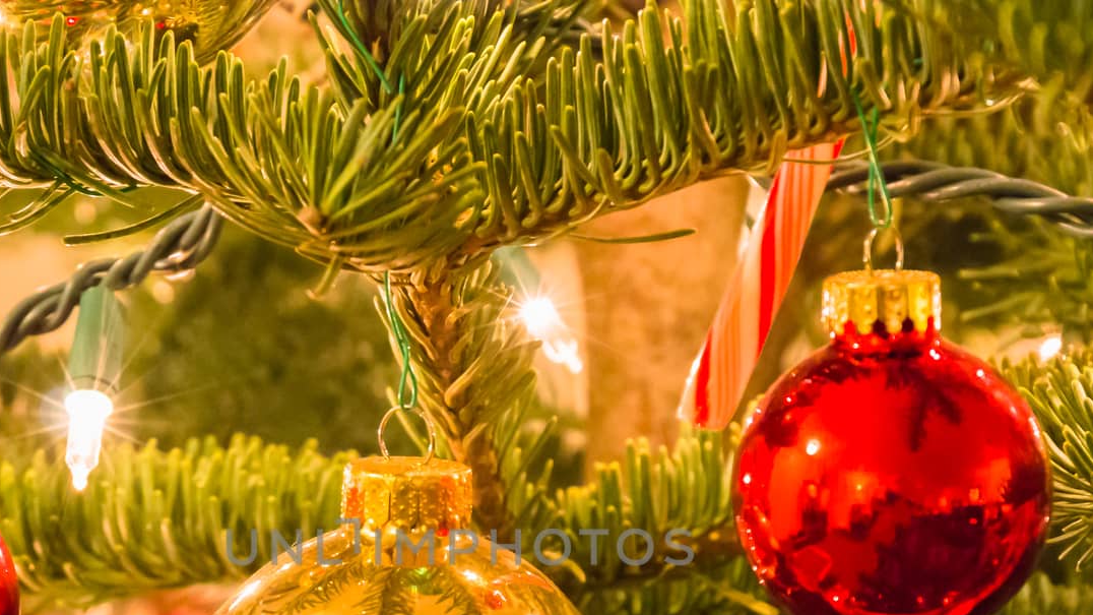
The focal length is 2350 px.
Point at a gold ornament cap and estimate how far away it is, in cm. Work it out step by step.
Position in the image: (407, 493)
Edges: (344, 491), (471, 496)
Size in pixels = √((471 - 344)² + (496 - 491)²) = 127 px
True size ≈ 1.8 cm
Distance = focal length × true size / size in pixels = 2350 × 1.8 / 127 = 33.3 cm
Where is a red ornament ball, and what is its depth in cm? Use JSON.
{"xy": [891, 477], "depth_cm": 32.7}
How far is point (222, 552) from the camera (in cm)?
44.6
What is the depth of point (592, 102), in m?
0.30
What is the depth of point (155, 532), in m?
0.45
